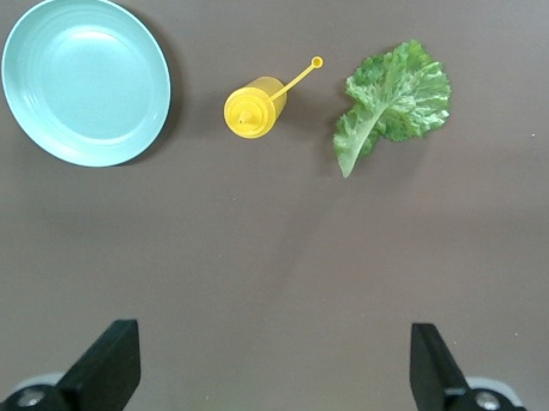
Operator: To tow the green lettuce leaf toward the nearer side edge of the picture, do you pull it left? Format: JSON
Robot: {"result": "no"}
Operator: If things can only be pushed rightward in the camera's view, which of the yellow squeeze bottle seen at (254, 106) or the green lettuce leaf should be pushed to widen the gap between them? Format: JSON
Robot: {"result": "the green lettuce leaf"}
